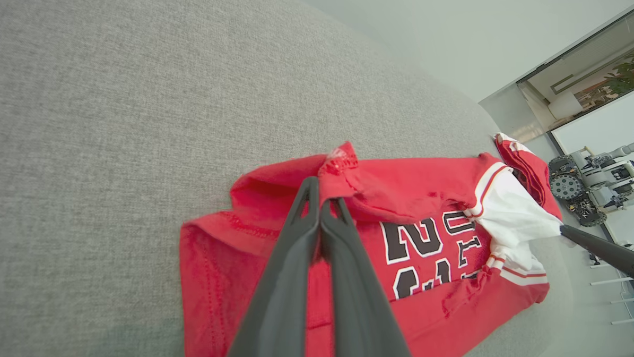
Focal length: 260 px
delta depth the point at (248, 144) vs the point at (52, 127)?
5.9 centimetres.
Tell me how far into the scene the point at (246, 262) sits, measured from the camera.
14.1 centimetres.
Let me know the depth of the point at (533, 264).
31.3 centimetres.
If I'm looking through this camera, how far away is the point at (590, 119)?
296.9 centimetres.
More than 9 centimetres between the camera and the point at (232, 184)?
Yes.
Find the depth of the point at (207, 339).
11.9 centimetres.
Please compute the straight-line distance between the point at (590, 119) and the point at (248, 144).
437.9 centimetres.
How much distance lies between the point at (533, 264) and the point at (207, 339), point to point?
37.0 centimetres.
